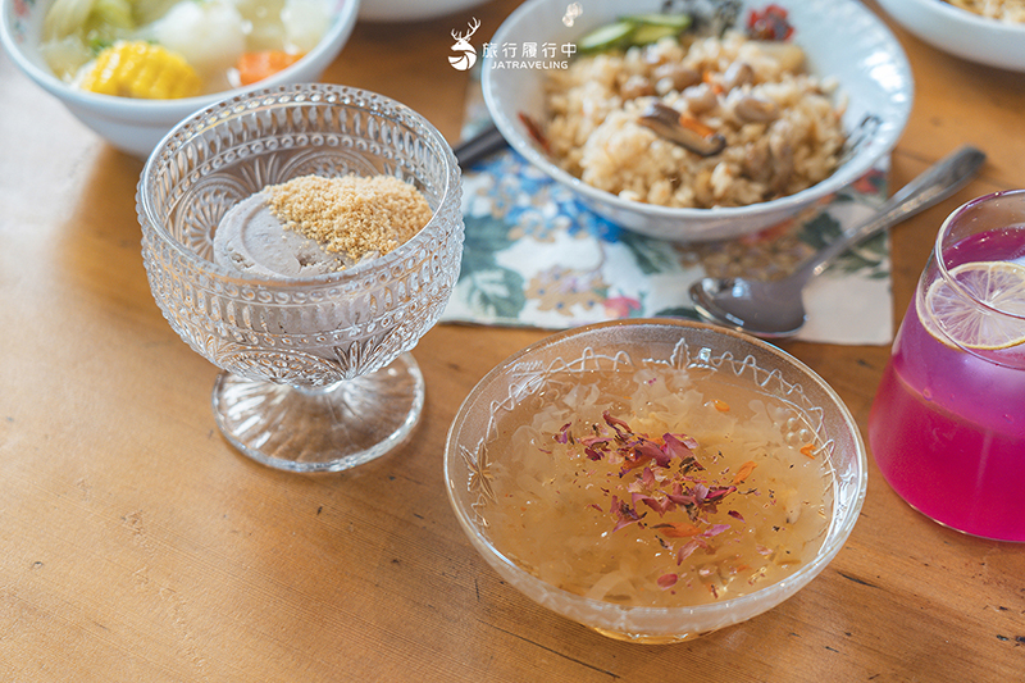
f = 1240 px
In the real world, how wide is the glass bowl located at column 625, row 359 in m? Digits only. 0.130
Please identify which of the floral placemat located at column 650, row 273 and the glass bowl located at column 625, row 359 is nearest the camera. glass bowl
